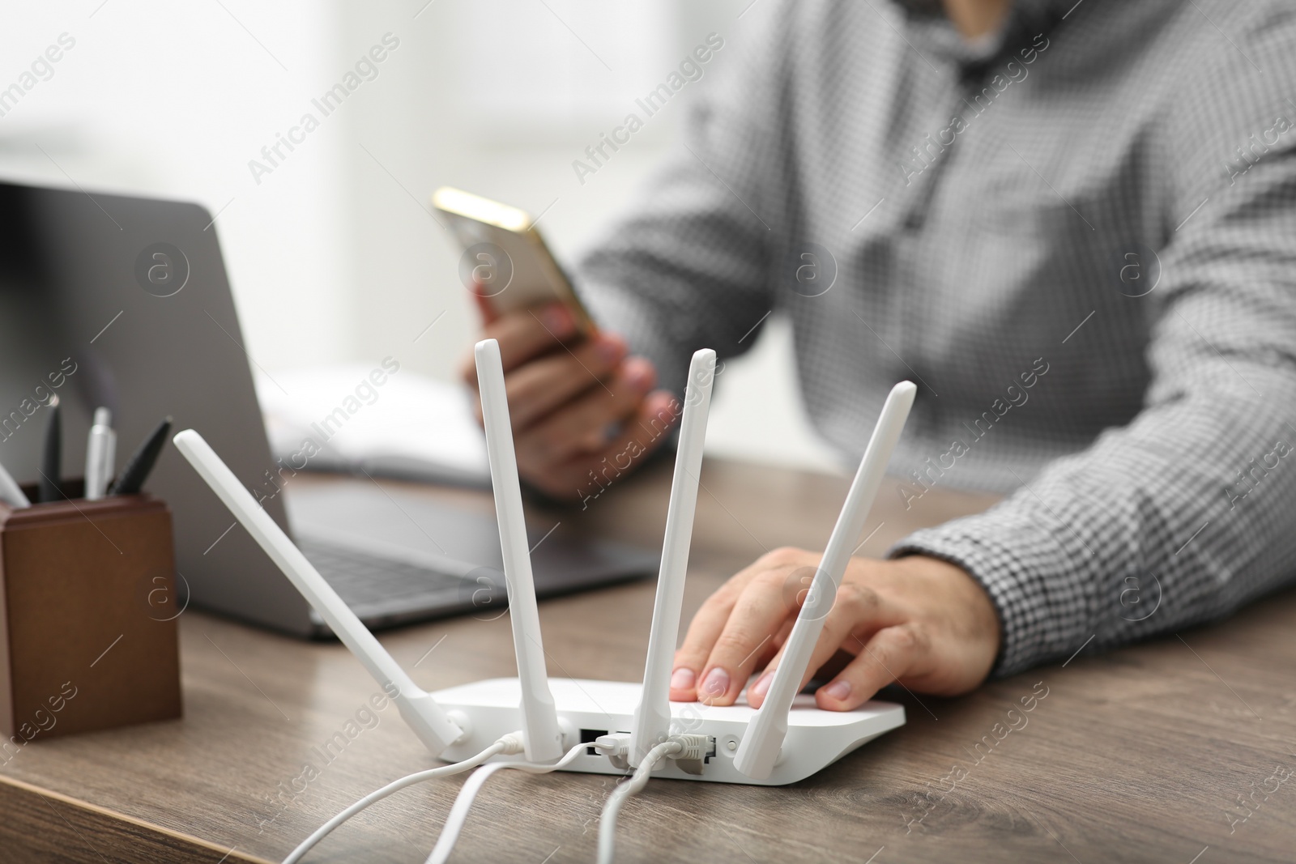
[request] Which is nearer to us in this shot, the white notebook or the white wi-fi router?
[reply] the white wi-fi router
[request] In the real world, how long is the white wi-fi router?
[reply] ~10.8 inches
